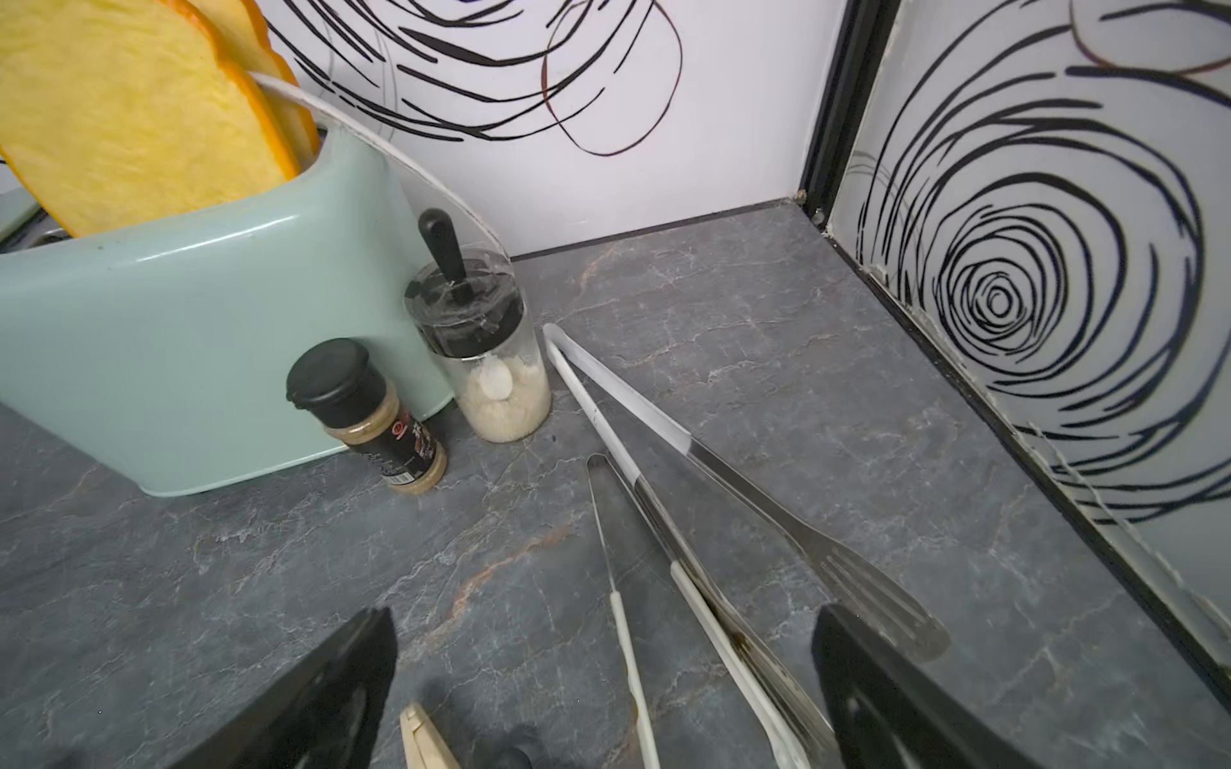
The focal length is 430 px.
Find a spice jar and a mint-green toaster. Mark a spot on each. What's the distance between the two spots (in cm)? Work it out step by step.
Spice jar: pixel (335, 382), depth ≈ 20.9 cm
Mint-green toaster: pixel (160, 322), depth ≈ 20.5 cm
Offset across the image ≈ 8.6 cm
Depth offset = 20.9 - 20.5 = 0.4 cm
Total distance = √(offset across the image² + depth offset²) = √(8.6² + 0.4²) = 8.6 cm
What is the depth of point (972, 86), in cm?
30.5
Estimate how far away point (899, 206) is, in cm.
38.9
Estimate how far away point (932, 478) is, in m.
0.261
